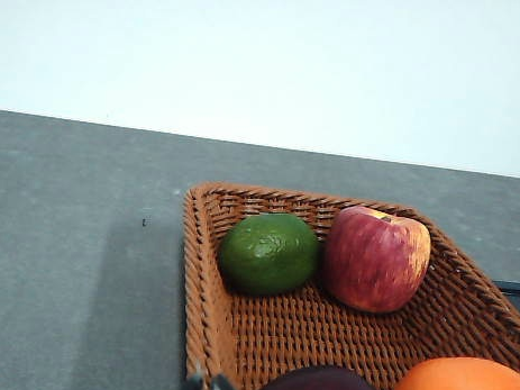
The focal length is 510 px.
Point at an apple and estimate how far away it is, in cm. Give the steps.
Position in the image: (377, 252)
Endpoints: (325, 248), (425, 274)
Size in pixels = sqrt((425 - 325)^2 + (274 - 248)^2) = 103 px
Actual size ≈ 6.8 cm
Distance from the camera = focal length * actual size / size in pixels = 510 * 6.8 / 103 = 33.7 cm
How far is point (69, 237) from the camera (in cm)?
42.8
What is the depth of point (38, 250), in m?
0.405
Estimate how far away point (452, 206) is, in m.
0.634
